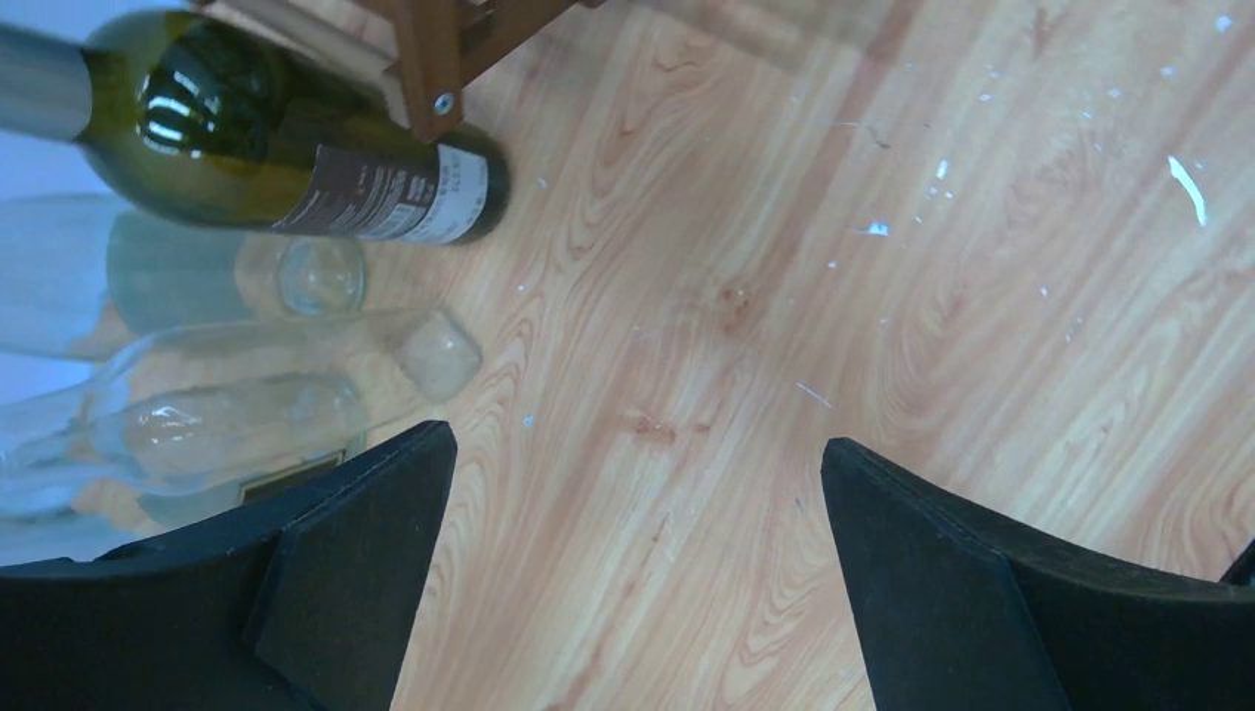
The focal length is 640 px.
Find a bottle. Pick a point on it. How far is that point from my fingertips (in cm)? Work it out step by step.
Where the fingertips would meet: at (635, 441), depth ≈ 14.9 cm
Bottle: at (237, 139), depth ≈ 21.1 cm
Ahead = object depth − fingertip depth = 21.1 − 14.9 = 6.2 cm
Right of the fingertips ≈ -13.3 cm
Down from the fingertips ≈ -9.3 cm
Distance = √(ahead² + right² + down²) = √(6.2² + (-13.3)² + (-9.3)²) = 17.4 cm
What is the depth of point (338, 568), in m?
0.095
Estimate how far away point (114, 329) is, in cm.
29.1
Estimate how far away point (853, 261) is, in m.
0.339
